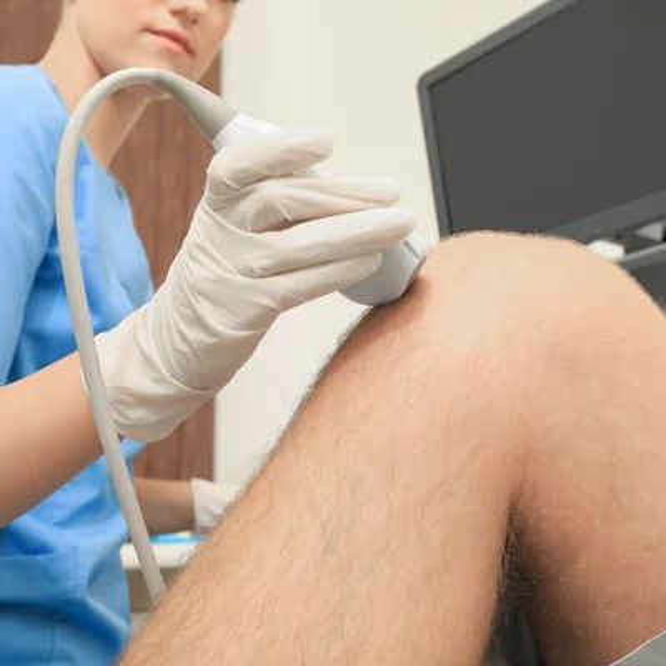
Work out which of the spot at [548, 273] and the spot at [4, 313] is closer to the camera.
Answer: the spot at [548, 273]
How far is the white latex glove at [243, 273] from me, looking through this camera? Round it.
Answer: 66 cm
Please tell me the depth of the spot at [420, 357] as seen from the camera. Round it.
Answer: 64 cm
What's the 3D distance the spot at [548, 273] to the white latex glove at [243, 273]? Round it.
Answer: 16 cm
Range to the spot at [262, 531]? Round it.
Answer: 60 cm
